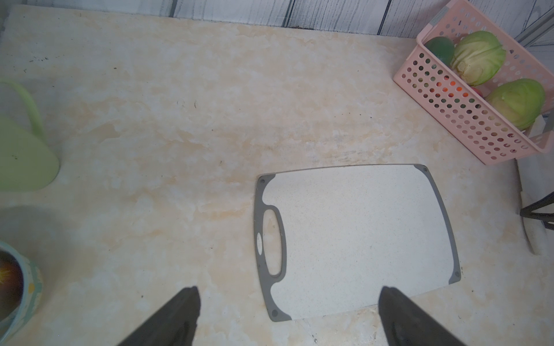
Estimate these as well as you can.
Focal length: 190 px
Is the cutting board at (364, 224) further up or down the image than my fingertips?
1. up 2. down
1

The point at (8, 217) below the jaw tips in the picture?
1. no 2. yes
1

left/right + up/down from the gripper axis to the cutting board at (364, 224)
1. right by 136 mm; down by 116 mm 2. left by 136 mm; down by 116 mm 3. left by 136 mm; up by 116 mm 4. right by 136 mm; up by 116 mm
1

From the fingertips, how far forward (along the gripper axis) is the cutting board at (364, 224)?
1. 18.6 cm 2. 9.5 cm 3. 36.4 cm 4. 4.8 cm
1

